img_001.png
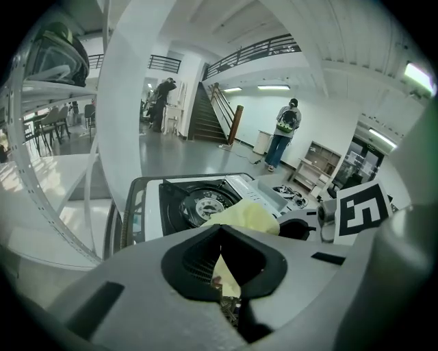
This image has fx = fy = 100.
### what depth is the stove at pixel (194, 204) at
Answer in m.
About 0.23 m.

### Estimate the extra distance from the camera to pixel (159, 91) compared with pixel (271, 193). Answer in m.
It's 1.67 m farther away.

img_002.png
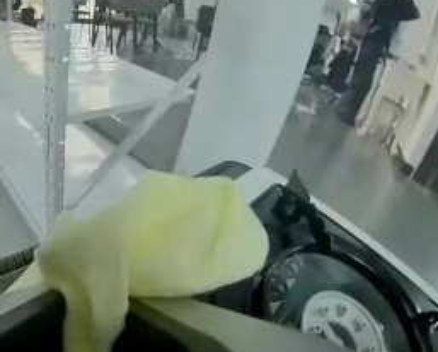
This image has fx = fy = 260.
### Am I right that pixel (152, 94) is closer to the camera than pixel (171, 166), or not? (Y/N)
Y

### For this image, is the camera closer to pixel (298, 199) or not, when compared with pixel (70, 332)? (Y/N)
N

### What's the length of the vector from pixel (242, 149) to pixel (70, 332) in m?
Roughly 0.77 m.

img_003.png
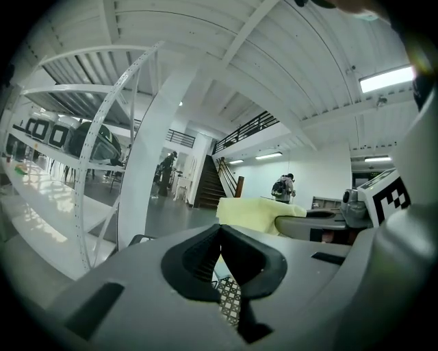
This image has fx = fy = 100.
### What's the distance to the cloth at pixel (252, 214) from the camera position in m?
It's 0.15 m away.

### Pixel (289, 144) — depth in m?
I'd estimate 3.06 m.

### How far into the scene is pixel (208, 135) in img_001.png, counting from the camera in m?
Close to 3.04 m.

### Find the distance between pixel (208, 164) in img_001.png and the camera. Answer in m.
Around 1.89 m.

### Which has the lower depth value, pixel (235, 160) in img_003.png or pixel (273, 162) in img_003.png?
pixel (273, 162) in img_003.png

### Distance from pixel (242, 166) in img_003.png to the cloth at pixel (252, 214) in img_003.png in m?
It comes to 5.21 m.

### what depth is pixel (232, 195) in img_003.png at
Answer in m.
About 3.84 m from the camera.

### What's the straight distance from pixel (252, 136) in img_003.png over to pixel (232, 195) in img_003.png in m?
About 2.35 m, straight-line.

